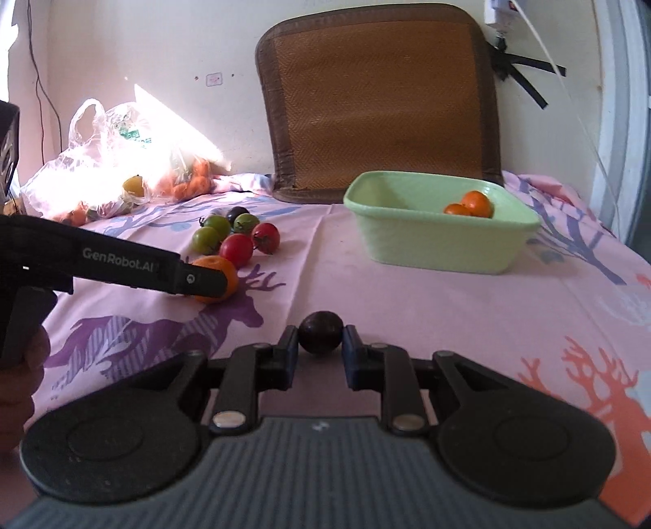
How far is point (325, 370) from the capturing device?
15.5 cm

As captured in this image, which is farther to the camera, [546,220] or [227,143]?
[227,143]

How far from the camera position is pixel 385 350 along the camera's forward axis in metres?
0.096

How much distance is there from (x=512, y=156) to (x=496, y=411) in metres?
0.534

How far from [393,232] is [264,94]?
38.2 cm

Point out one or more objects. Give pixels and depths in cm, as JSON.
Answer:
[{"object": "dark purple fruit", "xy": [320, 332], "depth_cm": 13.7}]

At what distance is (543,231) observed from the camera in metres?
0.312

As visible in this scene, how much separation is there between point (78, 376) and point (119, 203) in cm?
38.1

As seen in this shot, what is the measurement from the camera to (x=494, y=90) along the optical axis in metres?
0.374

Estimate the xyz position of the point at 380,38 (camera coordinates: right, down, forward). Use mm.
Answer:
(96, -349, 374)

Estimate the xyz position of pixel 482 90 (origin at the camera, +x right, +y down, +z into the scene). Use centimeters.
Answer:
(25.9, -27.4, 37.6)

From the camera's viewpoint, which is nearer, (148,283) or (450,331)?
(148,283)

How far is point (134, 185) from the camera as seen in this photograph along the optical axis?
465mm

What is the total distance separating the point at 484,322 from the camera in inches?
7.13

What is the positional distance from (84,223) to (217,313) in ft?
1.374

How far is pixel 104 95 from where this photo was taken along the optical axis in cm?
49.2

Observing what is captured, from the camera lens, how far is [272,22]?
0.397m

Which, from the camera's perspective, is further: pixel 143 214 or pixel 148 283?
pixel 143 214
